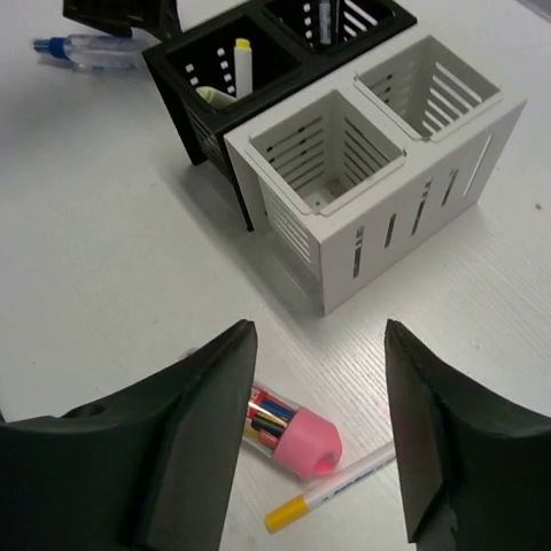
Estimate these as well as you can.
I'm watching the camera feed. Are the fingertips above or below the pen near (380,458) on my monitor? In the shot, the fingertips are above the pen near (380,458).
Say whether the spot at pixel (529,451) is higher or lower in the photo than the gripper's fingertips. The spot at pixel (529,451) is lower in the photo.
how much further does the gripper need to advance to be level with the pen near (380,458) It's 2.8 cm.
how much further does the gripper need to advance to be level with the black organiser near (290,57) It's 26.3 cm.
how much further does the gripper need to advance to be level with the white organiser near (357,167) It's 22.1 cm.
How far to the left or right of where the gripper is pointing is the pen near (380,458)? 3.7 cm right or so.
